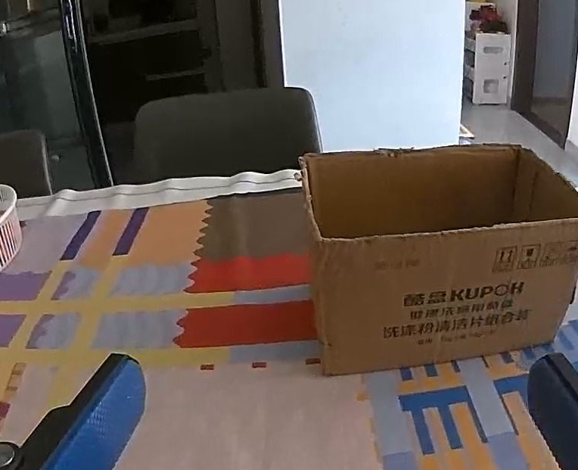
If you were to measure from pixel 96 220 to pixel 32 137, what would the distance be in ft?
1.033

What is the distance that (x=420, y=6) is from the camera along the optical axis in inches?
51.20

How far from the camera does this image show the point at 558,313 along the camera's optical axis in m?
0.367

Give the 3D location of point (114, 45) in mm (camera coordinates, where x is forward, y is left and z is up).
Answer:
(2869, 1230, 1286)

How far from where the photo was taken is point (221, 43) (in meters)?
1.588

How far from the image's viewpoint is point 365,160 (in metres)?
0.439

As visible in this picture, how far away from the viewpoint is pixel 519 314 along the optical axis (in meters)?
0.363

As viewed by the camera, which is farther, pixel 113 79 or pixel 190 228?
pixel 113 79

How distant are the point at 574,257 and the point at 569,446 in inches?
12.02

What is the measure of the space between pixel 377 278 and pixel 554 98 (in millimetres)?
3550

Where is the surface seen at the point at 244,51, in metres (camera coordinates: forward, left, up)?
(1.538, 0.165, 0.641)

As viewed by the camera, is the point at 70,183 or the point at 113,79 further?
the point at 113,79

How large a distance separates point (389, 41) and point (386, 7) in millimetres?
110

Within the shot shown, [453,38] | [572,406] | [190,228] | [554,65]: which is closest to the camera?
[572,406]

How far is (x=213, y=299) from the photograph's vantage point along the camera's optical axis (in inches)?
20.14

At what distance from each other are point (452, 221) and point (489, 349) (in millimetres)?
149

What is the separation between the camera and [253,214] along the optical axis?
66.9 centimetres

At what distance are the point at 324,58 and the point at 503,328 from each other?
121.4cm

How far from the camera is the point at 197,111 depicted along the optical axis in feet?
2.879

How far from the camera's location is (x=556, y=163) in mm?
2458

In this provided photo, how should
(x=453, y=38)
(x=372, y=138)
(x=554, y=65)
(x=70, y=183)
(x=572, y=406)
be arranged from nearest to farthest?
1. (x=572, y=406)
2. (x=453, y=38)
3. (x=372, y=138)
4. (x=70, y=183)
5. (x=554, y=65)

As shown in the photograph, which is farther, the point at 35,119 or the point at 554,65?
the point at 554,65

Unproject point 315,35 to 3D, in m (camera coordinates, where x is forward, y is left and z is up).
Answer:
(1.360, -0.075, 0.624)
